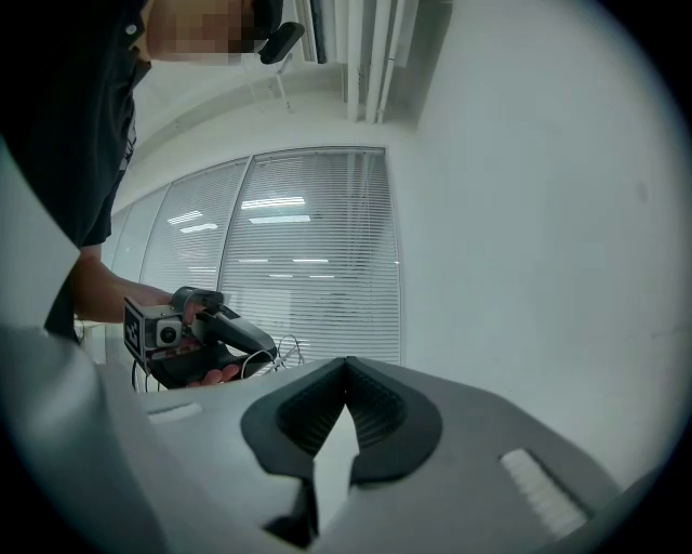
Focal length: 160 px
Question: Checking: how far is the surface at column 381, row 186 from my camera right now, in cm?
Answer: Maybe 90.4 cm.

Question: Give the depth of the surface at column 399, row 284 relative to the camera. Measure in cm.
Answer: Maybe 76.6 cm.

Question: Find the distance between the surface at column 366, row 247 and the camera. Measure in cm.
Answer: Maybe 82.7 cm.

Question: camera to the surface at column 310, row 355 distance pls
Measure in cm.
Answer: The depth is 71.9 cm.

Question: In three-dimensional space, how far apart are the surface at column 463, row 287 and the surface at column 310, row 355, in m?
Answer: Approximately 0.715 m.

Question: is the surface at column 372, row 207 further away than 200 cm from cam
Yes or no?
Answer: No.

